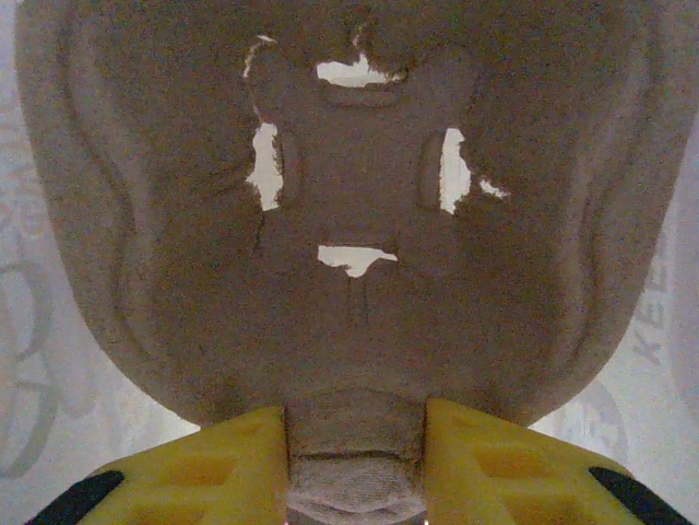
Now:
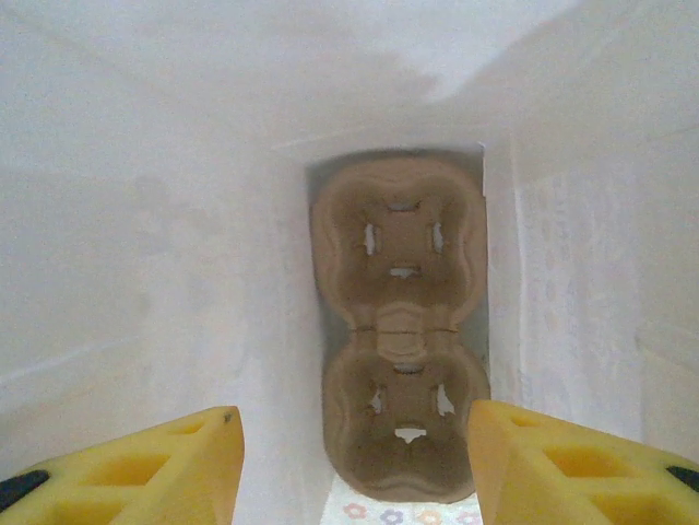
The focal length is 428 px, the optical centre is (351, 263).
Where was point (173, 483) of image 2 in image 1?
on the gripper
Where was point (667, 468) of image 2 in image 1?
on the gripper
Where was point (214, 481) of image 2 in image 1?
on the gripper
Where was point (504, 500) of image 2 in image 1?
on the gripper
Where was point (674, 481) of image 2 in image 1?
on the gripper
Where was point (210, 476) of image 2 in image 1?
on the gripper
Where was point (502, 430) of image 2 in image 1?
on the gripper
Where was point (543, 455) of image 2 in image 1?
on the gripper
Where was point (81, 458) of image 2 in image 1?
on the gripper
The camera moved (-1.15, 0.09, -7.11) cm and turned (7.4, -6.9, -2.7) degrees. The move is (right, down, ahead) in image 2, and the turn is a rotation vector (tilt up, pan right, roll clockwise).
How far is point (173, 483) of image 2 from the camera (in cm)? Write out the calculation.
In image 1: it moves with the camera, so can't triangulate
Depth by eye ≈ 6.1 cm
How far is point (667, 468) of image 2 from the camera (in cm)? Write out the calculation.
In image 1: it moves with the camera, so can't triangulate
Depth by eye ≈ 6.2 cm
